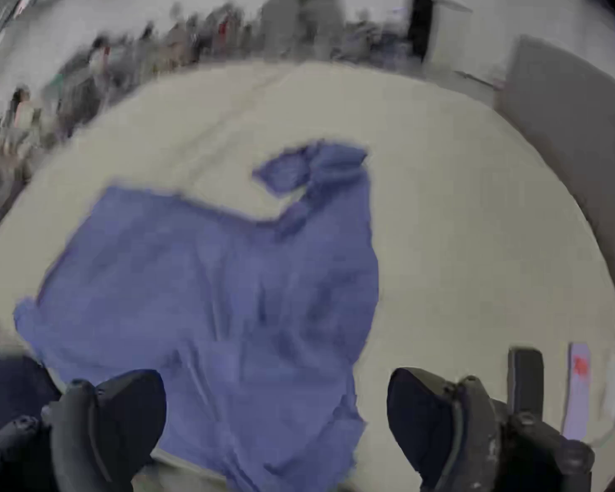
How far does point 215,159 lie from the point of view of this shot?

The distance from the camera to point 215,159 is 18.7 in.

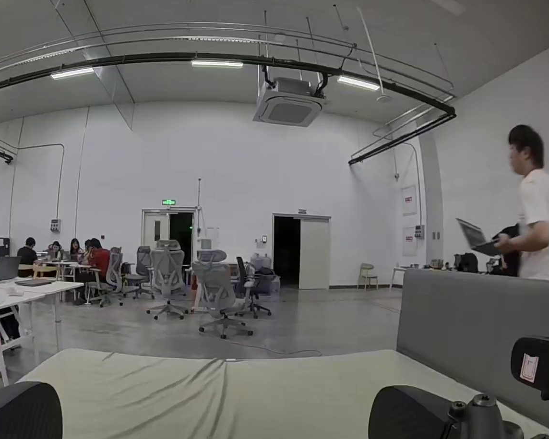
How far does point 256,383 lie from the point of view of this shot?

The distance from the camera to point 256,383 is 41.1 in.

